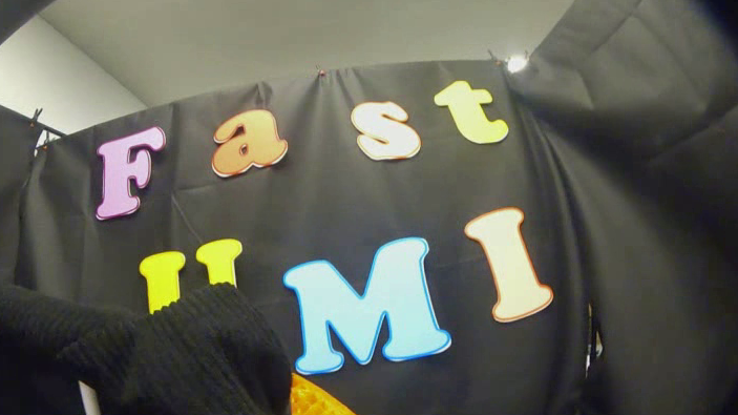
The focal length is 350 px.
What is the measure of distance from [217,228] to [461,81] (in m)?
0.92

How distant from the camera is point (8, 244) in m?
0.55

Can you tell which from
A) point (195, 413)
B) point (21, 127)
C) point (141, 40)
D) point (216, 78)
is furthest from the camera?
point (216, 78)

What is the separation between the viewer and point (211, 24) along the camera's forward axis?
5.938 ft

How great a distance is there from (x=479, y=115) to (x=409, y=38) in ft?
5.49

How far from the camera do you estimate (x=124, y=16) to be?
4.834 ft

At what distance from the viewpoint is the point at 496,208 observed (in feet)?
2.73

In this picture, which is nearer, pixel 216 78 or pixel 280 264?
pixel 280 264

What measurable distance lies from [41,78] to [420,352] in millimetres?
2591

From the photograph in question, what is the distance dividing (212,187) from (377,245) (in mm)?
457

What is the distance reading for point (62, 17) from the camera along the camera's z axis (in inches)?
47.39

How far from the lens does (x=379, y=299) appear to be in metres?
0.72

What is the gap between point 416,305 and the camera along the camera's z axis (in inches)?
28.38

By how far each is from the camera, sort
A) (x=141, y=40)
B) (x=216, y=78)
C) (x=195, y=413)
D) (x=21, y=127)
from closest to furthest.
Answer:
(x=195, y=413) < (x=21, y=127) < (x=141, y=40) < (x=216, y=78)

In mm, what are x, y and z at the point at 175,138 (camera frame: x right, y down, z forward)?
(-564, -250, 870)

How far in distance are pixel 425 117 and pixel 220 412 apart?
3.186 feet

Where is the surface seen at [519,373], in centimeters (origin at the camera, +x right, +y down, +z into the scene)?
(39.1, 42.1, 65.8)

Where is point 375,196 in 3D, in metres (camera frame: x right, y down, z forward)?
(0.016, -0.029, 0.826)

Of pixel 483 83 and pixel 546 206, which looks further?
pixel 483 83

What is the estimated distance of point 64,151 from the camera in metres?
0.78

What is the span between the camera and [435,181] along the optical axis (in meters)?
0.86

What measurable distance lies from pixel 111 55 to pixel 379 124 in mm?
2318

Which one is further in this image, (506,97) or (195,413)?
(506,97)
